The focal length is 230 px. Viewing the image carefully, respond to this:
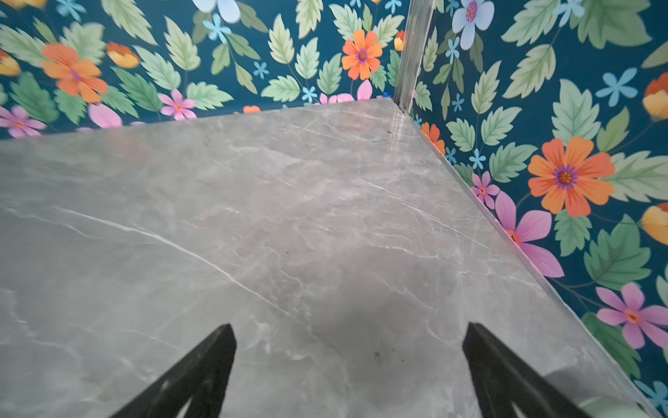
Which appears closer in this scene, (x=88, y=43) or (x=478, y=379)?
(x=478, y=379)

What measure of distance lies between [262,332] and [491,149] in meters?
0.386

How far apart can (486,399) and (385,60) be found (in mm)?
554

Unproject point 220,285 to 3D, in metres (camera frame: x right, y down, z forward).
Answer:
(-0.134, 0.081, 0.243)

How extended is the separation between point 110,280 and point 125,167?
18.8 centimetres

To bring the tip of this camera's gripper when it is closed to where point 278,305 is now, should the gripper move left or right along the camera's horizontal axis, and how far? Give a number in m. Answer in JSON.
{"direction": "left", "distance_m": 0.070}

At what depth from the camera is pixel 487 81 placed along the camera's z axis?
35.2 cm

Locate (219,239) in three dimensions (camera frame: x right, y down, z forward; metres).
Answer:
(-0.156, 0.042, 0.277)

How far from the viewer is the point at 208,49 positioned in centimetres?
41.1

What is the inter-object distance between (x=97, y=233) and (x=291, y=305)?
0.251m

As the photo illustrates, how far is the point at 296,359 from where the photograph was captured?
0.204 metres

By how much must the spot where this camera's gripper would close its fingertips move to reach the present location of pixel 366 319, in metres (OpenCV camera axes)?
(0.017, 0.056, 0.132)

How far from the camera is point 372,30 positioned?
1.511 ft

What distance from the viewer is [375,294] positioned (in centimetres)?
24.3

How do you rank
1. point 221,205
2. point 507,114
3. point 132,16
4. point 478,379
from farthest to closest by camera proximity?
point 132,16
point 507,114
point 221,205
point 478,379

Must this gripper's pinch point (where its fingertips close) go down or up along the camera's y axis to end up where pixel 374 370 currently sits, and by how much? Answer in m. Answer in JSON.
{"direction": "down", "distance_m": 0.085}

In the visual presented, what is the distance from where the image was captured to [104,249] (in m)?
0.264

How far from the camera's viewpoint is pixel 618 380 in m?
0.201

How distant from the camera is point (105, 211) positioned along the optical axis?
0.298 m

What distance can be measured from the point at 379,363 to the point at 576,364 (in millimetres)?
174

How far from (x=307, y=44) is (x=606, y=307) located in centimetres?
56.6

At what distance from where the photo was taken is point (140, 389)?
0.615ft

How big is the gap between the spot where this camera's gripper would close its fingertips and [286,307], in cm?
15.7

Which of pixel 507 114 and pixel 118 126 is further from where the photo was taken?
pixel 118 126

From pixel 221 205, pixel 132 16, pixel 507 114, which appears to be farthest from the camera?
pixel 132 16

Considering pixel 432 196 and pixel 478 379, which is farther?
pixel 432 196

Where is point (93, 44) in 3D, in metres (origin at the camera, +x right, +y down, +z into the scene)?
(-0.401, -0.229, 0.366)
